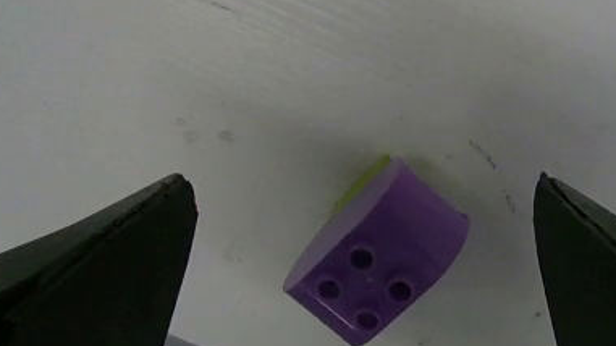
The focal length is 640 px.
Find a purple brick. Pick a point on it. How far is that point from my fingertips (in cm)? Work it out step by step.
Where the fingertips would meet: at (363, 190), depth ≈ 14.9 cm
Purple brick: at (392, 243), depth ≈ 19.8 cm
Forward = object depth − fingertip depth = 19.8 − 14.9 = 4.9 cm
Right of the fingertips ≈ 0.7 cm
Down from the fingertips ≈ 2.2 cm
Straight-line distance = √(forward² + right² + down²) = √(4.9² + 0.7² + 2.2²) = 5.4 cm
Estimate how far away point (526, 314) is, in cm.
26.7
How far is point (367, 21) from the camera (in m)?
0.233
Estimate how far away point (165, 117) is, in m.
0.256
